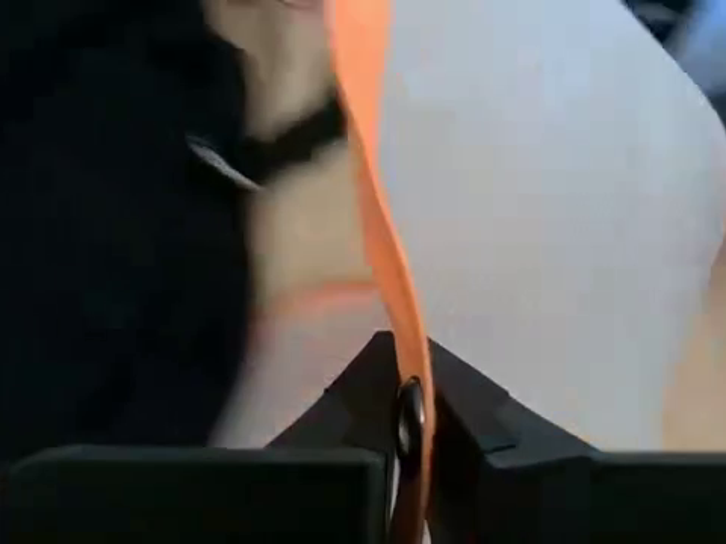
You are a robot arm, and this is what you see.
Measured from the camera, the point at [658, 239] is 30.4 cm away.
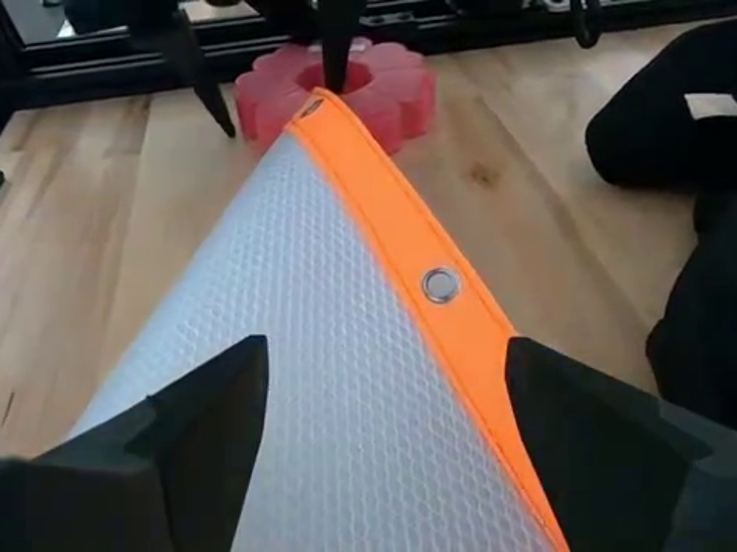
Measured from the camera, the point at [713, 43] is 22.6 cm away.
